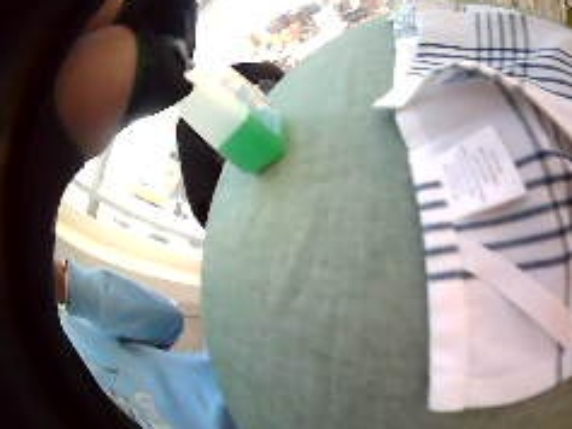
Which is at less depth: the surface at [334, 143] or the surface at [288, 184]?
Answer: The surface at [334, 143]
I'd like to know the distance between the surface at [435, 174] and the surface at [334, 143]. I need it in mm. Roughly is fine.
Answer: 107 mm
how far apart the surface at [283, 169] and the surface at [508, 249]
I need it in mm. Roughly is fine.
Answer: 219 mm
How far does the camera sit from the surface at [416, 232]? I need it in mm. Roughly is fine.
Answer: 88 mm
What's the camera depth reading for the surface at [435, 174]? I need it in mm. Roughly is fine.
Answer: 84 mm
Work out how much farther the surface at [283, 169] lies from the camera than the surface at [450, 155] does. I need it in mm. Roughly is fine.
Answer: 154 mm
